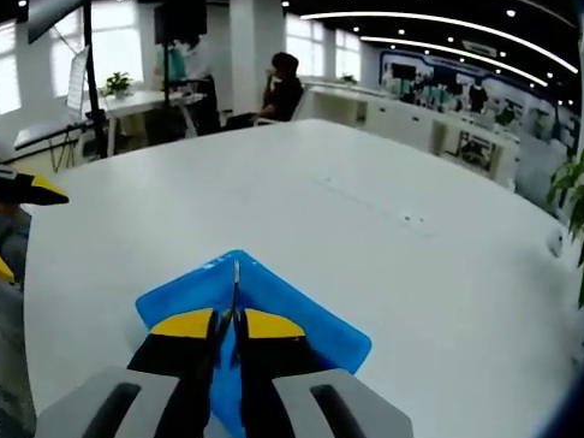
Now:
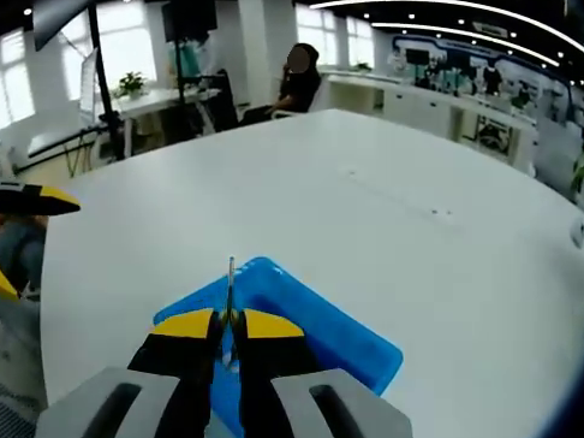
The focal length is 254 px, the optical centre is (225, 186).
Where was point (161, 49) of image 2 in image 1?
[150, 51]
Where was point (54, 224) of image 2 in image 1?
[38, 218]
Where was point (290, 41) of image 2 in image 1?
[276, 50]
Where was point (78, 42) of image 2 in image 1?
[70, 38]
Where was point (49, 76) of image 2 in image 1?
[38, 70]
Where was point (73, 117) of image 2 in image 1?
[60, 113]
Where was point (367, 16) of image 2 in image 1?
[356, 29]
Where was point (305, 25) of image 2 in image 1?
[294, 35]
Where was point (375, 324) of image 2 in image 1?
[347, 318]
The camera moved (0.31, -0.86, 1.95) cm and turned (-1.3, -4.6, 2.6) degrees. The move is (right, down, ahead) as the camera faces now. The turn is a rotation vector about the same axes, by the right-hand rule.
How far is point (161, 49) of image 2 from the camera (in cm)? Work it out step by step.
Same point in image 1: (150, 51)
Lens distortion: too large to triangulate
Depth ≈ 381.5 cm
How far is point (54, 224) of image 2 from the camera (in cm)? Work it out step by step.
Same point in image 1: (38, 218)
Lens distortion: too large to triangulate
Depth ≈ 43.1 cm
